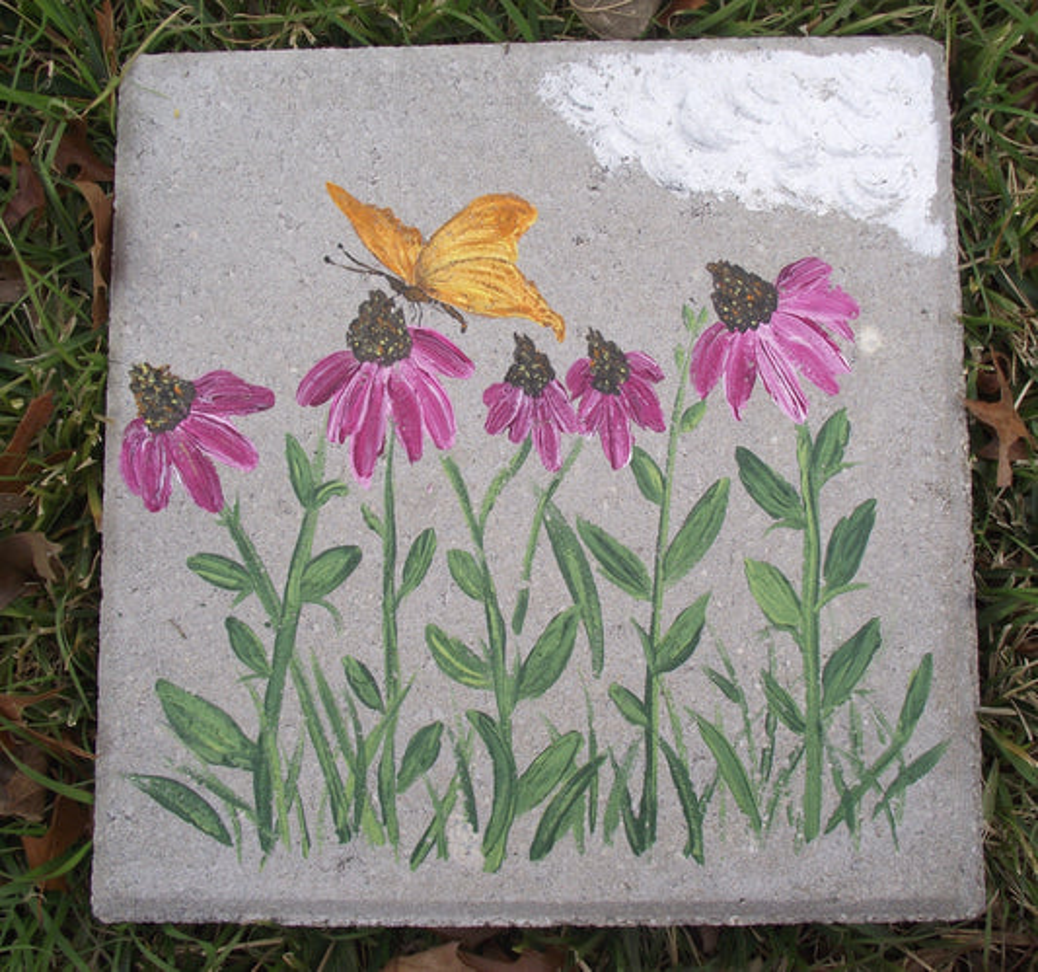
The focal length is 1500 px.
Prompt: How far is the concrete stepping stone @ (538, 491) from where the picture was taken, in mm? Digits only.
Response: 520

Prompt: Estimate how far the concrete stepping stone @ (538, 491) lies from the surface at (863, 556) in the physical scene. (Unit: mm) Digits only.
Response: 115

Prompt: Guess how far the surface at (863, 556) is from the lens. (Unit: mm) Digits only.
Response: 518

Prompt: What's the range from the camera to the surface at (916, 750), in mm? Digits only.
Response: 513

Prompt: So how far away from us is the surface at (106, 762) in this picture, in mm? Digits only.
Response: 516

Prompt: Could you estimate how far the surface at (213, 392) is from the camera, in mm? Digits only.
Response: 524

Prompt: Q: distance between the surface at (213, 392) and the surface at (106, 762), in mm? Digits only.
Response: 133

